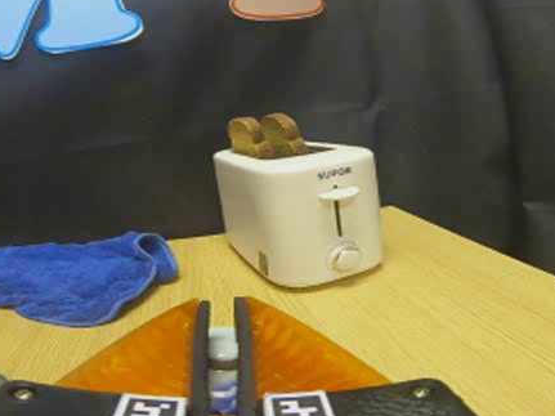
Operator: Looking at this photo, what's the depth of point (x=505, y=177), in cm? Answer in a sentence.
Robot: It's roughly 62.8 cm from the lens.
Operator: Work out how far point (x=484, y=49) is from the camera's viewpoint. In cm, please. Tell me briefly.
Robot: Around 58.0 cm.
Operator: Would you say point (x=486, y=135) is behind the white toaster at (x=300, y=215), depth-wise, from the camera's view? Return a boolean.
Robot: true
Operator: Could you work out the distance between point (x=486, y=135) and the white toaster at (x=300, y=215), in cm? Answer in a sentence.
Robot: The distance is about 43.5 cm.
